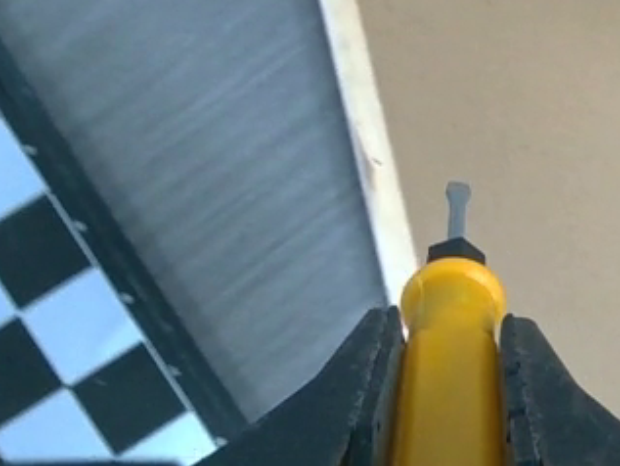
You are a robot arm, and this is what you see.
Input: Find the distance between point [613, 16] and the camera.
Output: 371 mm
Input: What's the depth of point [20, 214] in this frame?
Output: 365 mm
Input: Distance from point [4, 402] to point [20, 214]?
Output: 75 mm
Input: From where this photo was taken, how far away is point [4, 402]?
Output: 362 mm
